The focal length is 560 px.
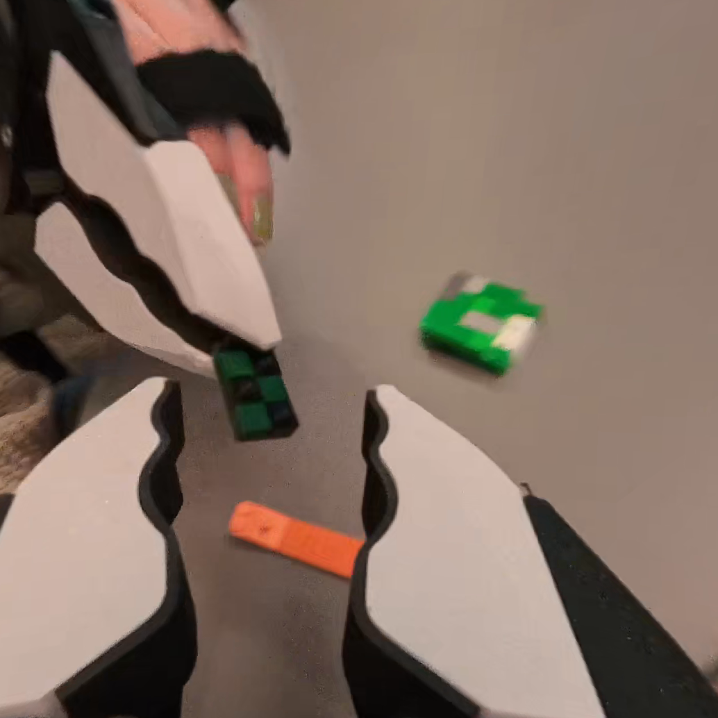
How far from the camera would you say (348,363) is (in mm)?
283

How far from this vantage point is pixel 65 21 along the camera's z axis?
0.14 m

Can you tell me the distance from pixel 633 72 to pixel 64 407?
0.36 m

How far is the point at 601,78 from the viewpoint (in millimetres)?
332

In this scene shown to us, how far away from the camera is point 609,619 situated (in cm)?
7.4

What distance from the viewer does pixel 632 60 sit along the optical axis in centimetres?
33.2

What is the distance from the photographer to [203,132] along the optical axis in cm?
16.7

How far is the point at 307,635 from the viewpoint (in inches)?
8.51

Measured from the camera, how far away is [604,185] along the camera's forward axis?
0.29m

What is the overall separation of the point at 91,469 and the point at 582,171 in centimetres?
28.1

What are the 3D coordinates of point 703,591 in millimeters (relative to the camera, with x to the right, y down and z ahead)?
(110, 79, 195)

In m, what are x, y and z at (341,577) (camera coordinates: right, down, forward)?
(-0.009, 0.093, 0.226)

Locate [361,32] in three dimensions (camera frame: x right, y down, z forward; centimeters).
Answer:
(-0.6, -22.1, 42.9)

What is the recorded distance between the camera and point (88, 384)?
34.0 cm
